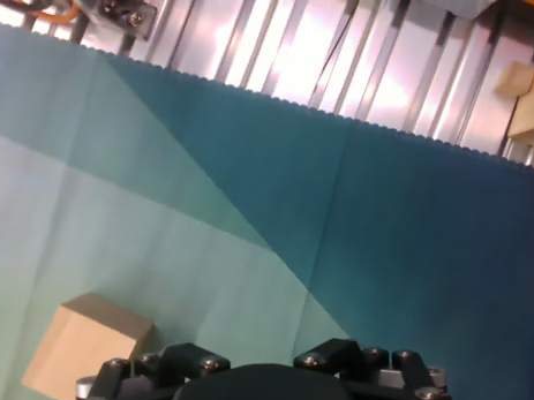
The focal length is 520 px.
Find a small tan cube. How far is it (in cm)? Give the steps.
Position in the image: (517, 75)
Edges: (502, 75), (531, 86)
Apparent size = sqrt((531 - 502)^2 + (86 - 75)^2) = 31 px
Real size: about 2.4 cm
Depth = focal length * real size / apparent size = 520 * 2.4 / 31 = 40.3 cm
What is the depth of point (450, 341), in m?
0.43
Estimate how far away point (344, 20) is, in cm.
43.2
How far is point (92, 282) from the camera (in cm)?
41.8
